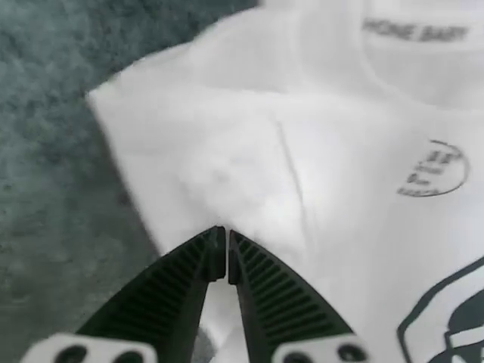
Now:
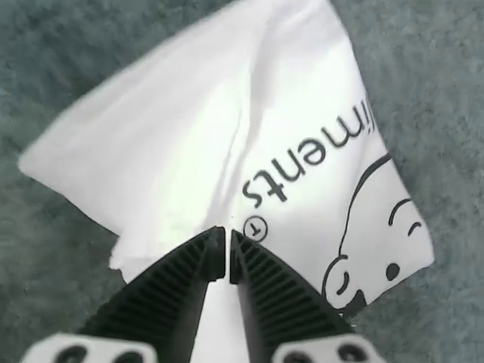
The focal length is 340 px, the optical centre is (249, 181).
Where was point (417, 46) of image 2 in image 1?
out of view
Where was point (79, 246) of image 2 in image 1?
[80, 209]
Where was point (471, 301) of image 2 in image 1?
out of view
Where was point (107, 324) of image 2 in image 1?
on the gripper
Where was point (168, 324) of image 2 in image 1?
on the gripper
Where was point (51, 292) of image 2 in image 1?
[35, 254]
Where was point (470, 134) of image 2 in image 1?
out of view
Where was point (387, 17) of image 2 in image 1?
out of view
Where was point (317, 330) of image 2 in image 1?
on the gripper
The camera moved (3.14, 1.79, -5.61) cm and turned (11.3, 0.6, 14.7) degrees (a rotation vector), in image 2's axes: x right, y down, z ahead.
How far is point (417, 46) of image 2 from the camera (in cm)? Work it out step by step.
In image 1: out of view, so can't triangulate
Depth by eye ≈ 18.7 cm
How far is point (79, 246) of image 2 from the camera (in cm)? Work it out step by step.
In image 1: (80, 209)
Lens distortion: small
Corrected for the turn = (80, 209) rotated by (-11.3, -0.6, -14.7) degrees = (89, 324)
Parallax in y = 324 - 246 = 78 px
Pixels from centre = 324 - 181 = 143 px
Depth = (focal length · move down - pixels from centre · move ahead) / parallax = (340 · 1.79 - 143 · (-5.61)) / 78 = (608.6 - (-802.23)) / 78 = 1410.83 / 78 = 18.1 cm
